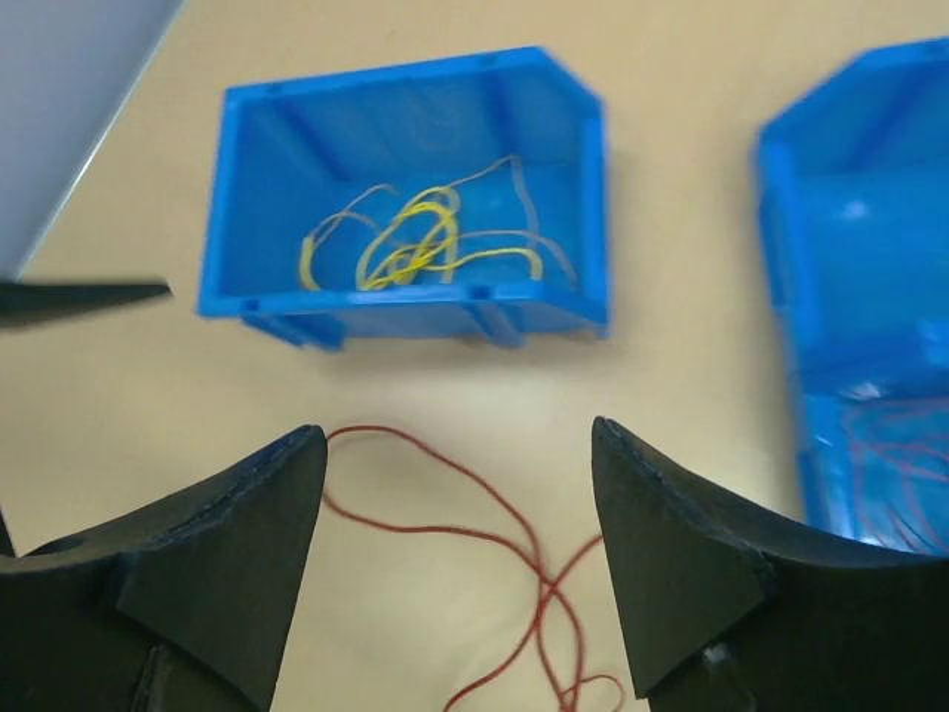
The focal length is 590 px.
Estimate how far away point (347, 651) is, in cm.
38.7
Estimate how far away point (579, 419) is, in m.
0.39
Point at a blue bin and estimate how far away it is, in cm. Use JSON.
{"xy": [412, 126], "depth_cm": 38.2}
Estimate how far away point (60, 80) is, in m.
0.52
